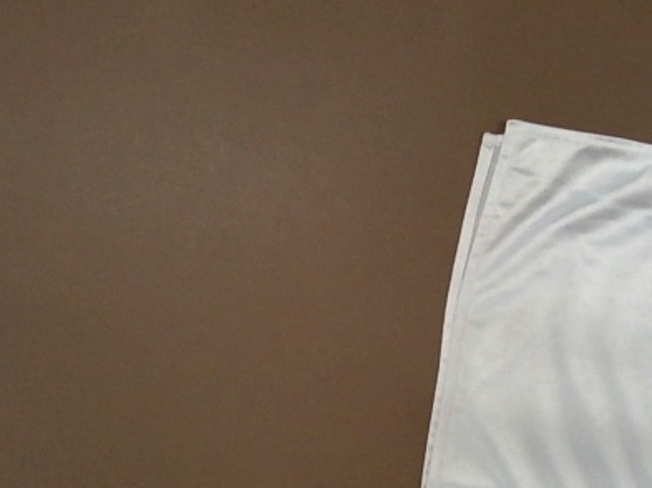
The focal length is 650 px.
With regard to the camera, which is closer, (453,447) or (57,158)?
(453,447)

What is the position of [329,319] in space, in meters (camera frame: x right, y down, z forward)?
(0.004, 0.070, 0.592)

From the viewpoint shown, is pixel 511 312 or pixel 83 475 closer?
pixel 511 312

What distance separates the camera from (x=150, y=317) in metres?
0.61

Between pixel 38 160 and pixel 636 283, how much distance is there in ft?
1.82

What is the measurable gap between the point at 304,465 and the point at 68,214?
315 mm

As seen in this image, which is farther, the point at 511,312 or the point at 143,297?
the point at 143,297

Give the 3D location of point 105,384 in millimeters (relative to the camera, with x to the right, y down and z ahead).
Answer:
(-204, 132, 616)

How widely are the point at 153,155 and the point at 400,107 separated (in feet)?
0.74

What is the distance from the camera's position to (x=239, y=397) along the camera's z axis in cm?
60.1

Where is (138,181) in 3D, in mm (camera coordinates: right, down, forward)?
(-167, -54, 614)

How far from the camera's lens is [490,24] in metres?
0.58

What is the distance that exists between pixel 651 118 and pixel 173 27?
1.424 ft

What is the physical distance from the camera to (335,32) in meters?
0.59

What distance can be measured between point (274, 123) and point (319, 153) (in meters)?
0.05

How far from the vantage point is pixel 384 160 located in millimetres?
587

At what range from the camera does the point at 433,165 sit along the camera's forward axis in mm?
582

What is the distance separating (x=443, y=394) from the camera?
1.896 ft

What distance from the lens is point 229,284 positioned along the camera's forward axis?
1.980ft

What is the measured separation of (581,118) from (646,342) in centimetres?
21.3

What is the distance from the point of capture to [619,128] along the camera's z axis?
561 millimetres
